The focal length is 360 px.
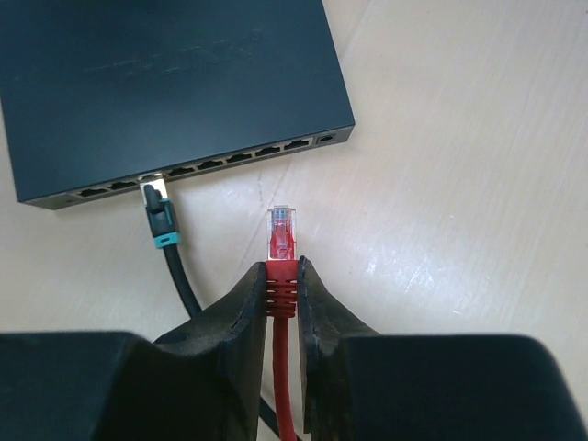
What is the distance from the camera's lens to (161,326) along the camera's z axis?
181 mm

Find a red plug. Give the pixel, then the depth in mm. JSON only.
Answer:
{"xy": [282, 241], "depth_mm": 146}

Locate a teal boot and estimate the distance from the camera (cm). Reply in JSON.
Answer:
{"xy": [163, 225], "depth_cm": 17.1}

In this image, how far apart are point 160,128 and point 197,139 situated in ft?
0.06

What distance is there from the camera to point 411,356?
32 millimetres

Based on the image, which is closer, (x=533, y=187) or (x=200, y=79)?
(x=200, y=79)

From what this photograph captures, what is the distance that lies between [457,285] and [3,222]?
23.7 cm

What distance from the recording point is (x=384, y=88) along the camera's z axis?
0.20 m

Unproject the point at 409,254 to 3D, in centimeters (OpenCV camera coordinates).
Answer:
(5.9, 1.6, 19.0)

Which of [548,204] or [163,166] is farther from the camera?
[548,204]

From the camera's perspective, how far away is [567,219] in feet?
0.64

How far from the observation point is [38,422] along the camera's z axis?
0.097 ft

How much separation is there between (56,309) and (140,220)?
6.0 cm

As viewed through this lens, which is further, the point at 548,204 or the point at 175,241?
the point at 548,204

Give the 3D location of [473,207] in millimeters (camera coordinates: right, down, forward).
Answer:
(96, -9, 194)

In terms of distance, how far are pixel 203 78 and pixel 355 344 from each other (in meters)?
0.17

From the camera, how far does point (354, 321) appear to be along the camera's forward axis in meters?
0.09

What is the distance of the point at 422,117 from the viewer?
0.655 feet

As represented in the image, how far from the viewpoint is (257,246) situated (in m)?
0.19
